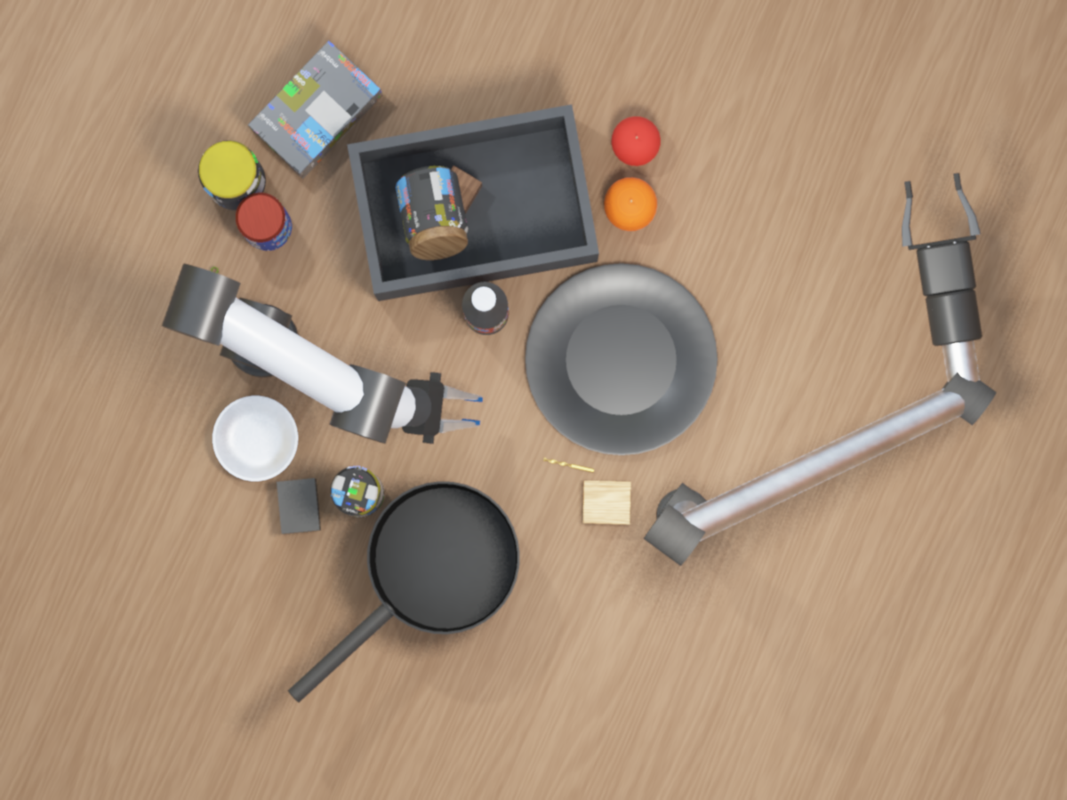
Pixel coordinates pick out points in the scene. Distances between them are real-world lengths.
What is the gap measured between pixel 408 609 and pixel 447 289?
43.3 centimetres

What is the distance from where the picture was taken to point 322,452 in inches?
177.49

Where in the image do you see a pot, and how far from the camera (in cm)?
(432, 567), 449.6 cm

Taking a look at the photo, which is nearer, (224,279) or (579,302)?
(224,279)

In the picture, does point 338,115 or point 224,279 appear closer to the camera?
point 224,279

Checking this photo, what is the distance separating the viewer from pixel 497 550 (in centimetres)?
449.7

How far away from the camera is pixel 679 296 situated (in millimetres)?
4504

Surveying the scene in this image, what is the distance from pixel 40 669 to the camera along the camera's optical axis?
176.92 inches

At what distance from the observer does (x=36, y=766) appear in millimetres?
4487

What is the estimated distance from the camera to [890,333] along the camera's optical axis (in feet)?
14.813

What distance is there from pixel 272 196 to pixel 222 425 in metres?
0.323

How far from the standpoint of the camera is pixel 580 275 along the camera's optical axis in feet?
14.779

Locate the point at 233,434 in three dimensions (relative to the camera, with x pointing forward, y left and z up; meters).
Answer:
(4.505, 0.403, -0.046)

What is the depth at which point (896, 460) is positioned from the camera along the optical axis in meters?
4.506

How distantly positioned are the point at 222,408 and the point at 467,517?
360 millimetres

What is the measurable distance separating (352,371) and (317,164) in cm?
48.1

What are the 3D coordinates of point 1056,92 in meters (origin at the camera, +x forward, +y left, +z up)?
(4.532, -0.706, 0.416)

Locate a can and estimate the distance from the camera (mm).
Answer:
[263,221], 4402 mm
